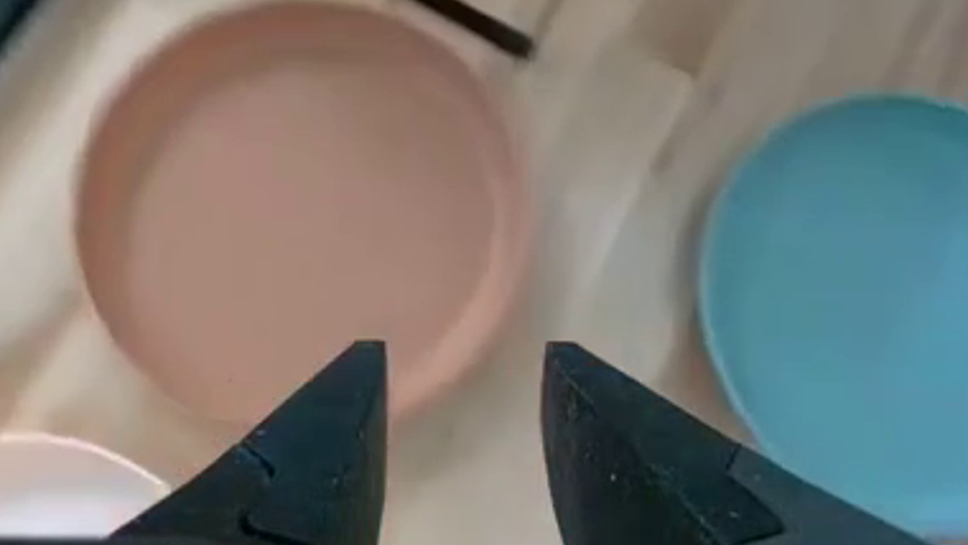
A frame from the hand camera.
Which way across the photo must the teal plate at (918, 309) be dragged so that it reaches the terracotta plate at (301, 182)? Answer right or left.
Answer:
left
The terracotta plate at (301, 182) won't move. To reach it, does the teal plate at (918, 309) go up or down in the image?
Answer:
up
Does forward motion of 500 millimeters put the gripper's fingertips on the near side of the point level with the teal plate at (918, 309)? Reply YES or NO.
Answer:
NO
